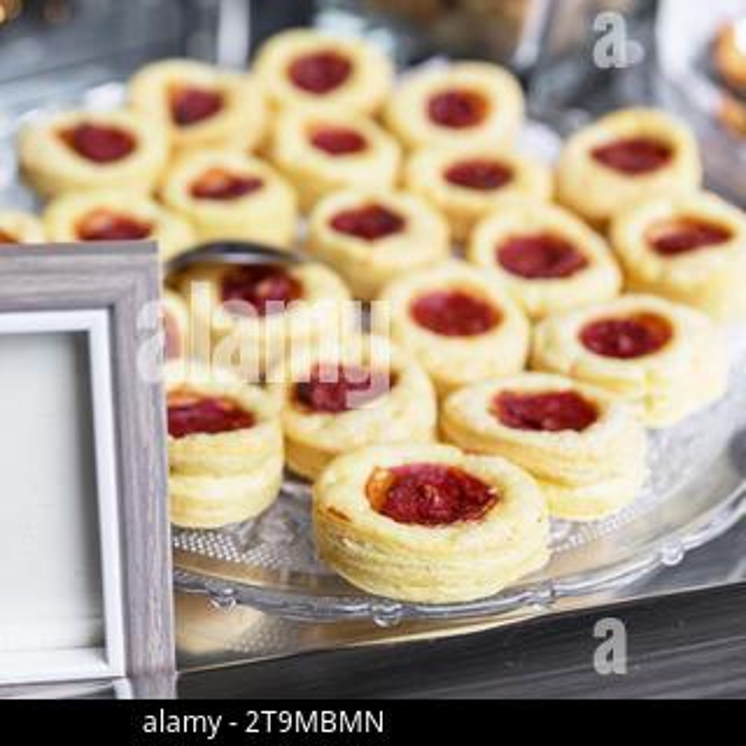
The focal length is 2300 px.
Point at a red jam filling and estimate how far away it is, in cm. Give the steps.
Pixel: (430, 495)
Opposite edges: (367, 490), (495, 500)
Apparent size = √((495 - 367)² + (500 - 490)²) = 128 px
Physical size ≈ 3.0 cm
Distance = focal length × physical size / apparent size = 2300 × 3.0 / 128 = 53.9 cm
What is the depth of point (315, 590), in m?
0.536
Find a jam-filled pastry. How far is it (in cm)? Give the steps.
Pixel: (430, 523)
Opposite edges: (313, 511), (546, 535)
Apparent size = √((546 - 313)² + (535 - 511)²) = 234 px
Physical size ≈ 5.4 cm
Distance = focal length × physical size / apparent size = 2300 × 5.4 / 234 = 53.1 cm
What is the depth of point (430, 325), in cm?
62.9
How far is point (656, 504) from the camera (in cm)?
57.2
